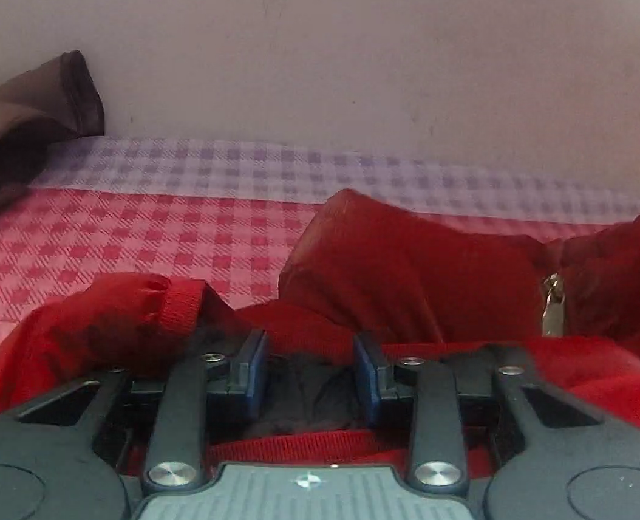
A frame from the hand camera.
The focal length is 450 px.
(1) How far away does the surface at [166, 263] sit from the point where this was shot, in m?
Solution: It's 0.290 m away.
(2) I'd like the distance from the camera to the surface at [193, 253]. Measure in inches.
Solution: It's 11.9 in away.
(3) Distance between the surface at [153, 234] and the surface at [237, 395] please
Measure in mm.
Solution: About 246 mm.
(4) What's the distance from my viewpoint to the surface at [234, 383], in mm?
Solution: Its depth is about 97 mm.
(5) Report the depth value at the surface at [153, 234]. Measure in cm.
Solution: It's about 31.3 cm away.
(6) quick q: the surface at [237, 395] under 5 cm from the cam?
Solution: No
